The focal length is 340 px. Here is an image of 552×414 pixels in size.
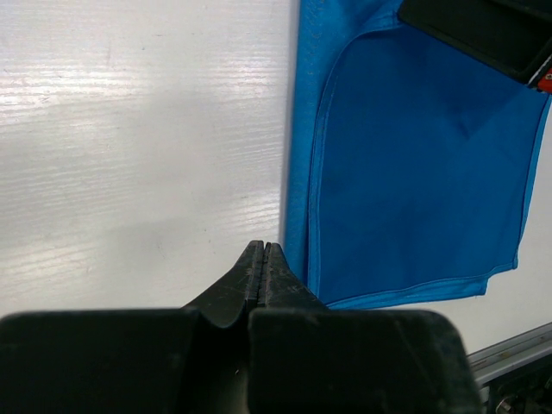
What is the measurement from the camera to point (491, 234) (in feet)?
1.052

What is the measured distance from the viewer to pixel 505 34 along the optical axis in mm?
155

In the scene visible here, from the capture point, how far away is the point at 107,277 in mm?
211

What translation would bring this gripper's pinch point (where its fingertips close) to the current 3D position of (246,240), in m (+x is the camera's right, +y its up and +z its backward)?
(-0.017, -0.004, -0.088)

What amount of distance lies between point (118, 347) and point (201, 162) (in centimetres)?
18.9

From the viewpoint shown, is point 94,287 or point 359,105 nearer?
point 94,287

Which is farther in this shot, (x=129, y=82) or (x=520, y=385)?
(x=520, y=385)

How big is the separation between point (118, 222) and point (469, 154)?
0.280m

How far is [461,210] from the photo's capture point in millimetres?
300

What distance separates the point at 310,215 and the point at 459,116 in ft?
0.491

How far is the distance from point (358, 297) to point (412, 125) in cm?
14.5

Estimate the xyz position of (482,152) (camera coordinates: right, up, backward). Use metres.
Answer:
(0.178, 0.052, -0.292)

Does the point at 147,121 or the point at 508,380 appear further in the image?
the point at 508,380

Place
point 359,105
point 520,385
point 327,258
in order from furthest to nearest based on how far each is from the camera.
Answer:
point 520,385 > point 327,258 > point 359,105

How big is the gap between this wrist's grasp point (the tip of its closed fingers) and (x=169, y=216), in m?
0.092

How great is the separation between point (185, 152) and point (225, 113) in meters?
0.035

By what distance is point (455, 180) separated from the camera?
289mm

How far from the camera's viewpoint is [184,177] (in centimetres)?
21.2

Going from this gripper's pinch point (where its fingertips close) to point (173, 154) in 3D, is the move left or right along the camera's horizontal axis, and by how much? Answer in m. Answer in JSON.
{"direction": "left", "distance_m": 0.058}

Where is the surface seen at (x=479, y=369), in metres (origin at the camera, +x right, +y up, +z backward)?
(0.222, -0.174, -0.369)

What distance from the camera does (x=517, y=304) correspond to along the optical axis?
367mm

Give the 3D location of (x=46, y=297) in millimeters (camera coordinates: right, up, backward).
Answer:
(-140, -52, -201)

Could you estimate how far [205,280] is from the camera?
0.768 ft

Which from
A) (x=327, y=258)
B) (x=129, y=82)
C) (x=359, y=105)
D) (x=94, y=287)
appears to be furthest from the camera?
(x=327, y=258)

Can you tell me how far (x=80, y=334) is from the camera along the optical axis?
3.3cm

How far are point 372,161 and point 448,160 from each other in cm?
7.6

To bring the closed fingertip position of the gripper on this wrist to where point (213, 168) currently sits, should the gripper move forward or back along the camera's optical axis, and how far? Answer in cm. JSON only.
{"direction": "forward", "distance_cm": 6.7}
